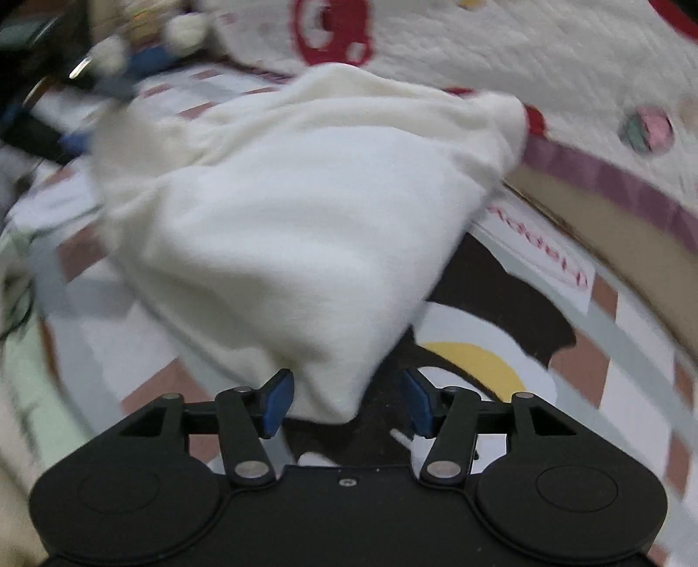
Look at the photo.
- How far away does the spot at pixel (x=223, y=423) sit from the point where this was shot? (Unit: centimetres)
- 7.3 centimetres
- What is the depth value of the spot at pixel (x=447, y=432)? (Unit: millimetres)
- 70 millimetres
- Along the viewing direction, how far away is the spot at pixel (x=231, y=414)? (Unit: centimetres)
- 7.8 centimetres
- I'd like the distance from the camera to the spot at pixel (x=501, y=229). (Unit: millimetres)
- 321 millimetres
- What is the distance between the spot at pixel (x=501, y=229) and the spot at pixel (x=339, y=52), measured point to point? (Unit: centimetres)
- 43.2 centimetres
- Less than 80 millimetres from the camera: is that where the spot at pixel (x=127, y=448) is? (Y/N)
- Y
